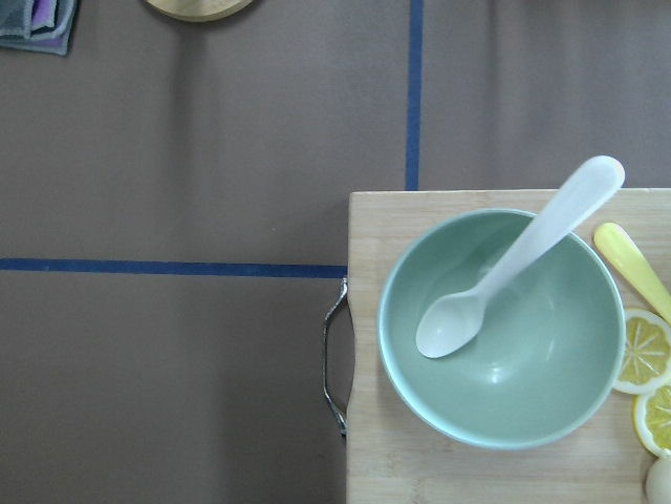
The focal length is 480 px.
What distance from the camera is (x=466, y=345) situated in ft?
1.069

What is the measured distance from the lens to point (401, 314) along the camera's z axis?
0.310 meters

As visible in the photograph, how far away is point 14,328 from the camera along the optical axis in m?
0.390

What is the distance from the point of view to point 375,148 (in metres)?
0.376

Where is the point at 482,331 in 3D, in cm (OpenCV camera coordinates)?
(9.8, 5.4, 32.6)

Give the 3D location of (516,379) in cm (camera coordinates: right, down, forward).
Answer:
(11.6, 8.3, 31.2)

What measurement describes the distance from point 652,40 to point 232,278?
0.368m

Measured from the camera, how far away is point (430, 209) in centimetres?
35.3

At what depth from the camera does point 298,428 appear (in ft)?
1.201

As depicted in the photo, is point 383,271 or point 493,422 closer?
point 493,422

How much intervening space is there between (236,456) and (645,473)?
11.45 inches

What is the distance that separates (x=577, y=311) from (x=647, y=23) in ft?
0.779

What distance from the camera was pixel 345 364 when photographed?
0.366 m

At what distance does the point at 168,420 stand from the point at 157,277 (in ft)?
0.363

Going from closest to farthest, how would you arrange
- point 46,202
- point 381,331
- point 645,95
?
1. point 381,331
2. point 645,95
3. point 46,202

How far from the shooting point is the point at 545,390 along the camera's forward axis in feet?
0.969

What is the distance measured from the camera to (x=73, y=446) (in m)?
0.379

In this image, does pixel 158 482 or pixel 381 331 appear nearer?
pixel 381 331

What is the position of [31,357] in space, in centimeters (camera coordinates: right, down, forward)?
(-24.4, 8.6, 38.7)

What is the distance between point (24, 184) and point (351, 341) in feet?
0.971

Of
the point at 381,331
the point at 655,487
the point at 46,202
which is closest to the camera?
the point at 381,331

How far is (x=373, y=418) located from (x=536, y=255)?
16.2 centimetres

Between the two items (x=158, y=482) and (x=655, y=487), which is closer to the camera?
(x=655, y=487)
